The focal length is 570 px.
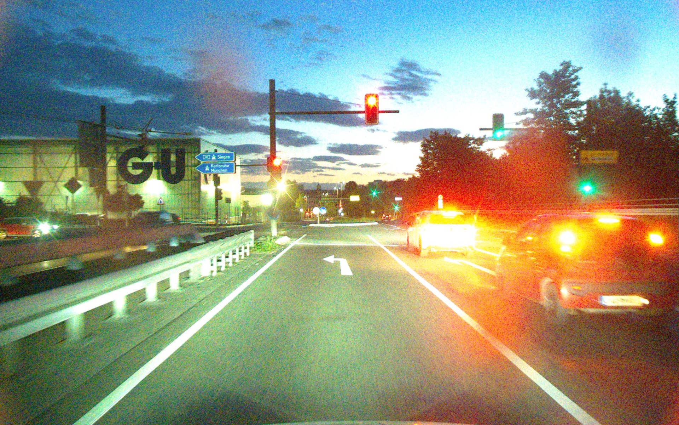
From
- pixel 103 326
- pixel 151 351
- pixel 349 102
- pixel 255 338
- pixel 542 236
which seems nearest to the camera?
pixel 151 351

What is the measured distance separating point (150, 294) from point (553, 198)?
1736 inches

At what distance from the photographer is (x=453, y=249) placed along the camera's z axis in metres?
17.8

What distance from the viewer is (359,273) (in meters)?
13.3

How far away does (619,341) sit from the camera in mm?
6732

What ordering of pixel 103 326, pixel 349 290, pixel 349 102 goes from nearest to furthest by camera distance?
pixel 103 326, pixel 349 290, pixel 349 102

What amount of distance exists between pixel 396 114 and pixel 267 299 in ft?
62.4

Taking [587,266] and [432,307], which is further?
[432,307]

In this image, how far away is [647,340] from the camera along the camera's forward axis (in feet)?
22.1

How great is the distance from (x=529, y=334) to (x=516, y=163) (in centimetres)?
5439

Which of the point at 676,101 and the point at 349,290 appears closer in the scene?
the point at 349,290

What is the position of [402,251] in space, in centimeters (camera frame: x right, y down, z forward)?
(206, 143, 2044)

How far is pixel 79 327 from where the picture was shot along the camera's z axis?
6.30 m

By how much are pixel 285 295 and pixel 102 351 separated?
4134mm

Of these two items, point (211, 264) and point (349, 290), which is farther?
point (211, 264)

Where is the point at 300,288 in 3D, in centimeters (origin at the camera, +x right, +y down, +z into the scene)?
(-85, 143, 1079)

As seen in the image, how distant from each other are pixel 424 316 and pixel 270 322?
86.0 inches

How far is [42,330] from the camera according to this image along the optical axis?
4.74 meters

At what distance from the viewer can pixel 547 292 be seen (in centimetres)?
804

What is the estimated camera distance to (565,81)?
47.5 metres

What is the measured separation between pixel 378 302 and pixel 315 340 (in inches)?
111

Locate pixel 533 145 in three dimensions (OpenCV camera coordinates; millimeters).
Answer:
(16243, -5265, 49291)

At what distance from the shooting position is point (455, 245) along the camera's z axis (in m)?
17.8
